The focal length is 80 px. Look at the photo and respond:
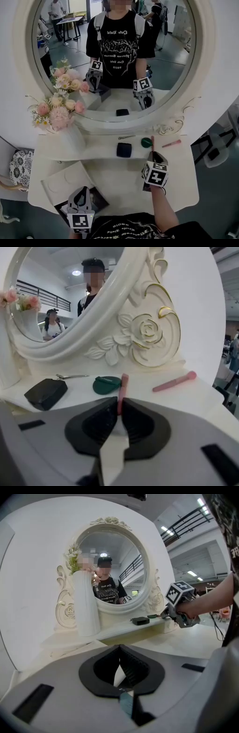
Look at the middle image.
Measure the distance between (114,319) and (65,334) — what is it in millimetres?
107

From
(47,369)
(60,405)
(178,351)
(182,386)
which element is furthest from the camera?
(47,369)

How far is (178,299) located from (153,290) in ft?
0.220

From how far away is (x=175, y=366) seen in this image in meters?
0.179

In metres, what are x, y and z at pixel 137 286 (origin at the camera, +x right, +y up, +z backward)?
(0.032, 0.149, -0.113)

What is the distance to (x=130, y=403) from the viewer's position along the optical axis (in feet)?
0.303

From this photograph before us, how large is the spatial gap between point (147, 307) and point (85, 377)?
0.204 m

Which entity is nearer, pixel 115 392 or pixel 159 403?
pixel 159 403

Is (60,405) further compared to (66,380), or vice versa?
(66,380)

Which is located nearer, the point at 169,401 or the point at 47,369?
the point at 169,401

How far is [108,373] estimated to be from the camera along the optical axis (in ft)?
0.632

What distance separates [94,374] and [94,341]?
0.077m

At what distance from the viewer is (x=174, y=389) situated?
134 millimetres

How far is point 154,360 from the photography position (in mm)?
176

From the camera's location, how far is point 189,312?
0.139 metres

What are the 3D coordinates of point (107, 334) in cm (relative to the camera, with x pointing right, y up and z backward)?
(-2.5, 6.3, -16.0)

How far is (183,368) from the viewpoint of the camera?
0.177 meters

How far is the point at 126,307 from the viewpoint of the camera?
5.29 inches

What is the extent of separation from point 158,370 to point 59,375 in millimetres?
247

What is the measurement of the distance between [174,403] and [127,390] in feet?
0.265

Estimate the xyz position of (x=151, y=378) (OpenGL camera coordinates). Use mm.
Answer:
(65, -26, -166)

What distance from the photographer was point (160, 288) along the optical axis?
0.370 feet

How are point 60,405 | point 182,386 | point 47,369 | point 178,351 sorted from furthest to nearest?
point 47,369 → point 178,351 → point 182,386 → point 60,405
